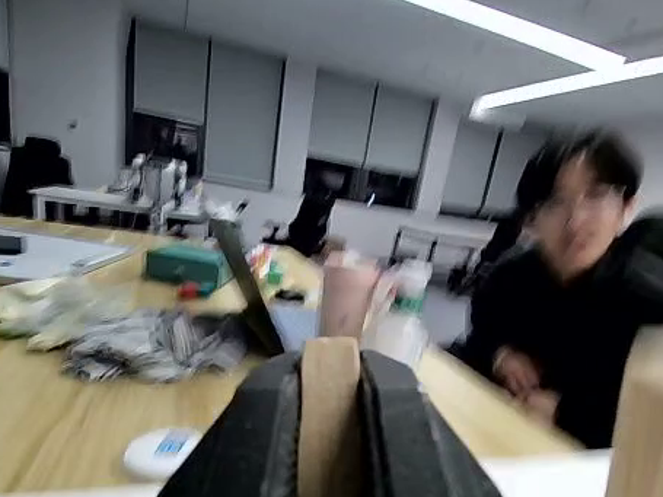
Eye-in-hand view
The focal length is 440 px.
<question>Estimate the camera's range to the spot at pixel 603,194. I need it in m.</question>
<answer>0.995 metres</answer>
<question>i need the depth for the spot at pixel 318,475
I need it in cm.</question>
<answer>6.9 centimetres</answer>
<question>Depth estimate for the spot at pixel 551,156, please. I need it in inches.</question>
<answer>40.9 inches</answer>
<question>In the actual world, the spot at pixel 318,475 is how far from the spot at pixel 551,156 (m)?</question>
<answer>1.111 metres</answer>
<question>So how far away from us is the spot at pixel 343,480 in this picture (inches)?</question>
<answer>2.7 inches</answer>
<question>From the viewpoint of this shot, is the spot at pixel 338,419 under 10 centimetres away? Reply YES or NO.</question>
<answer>YES</answer>
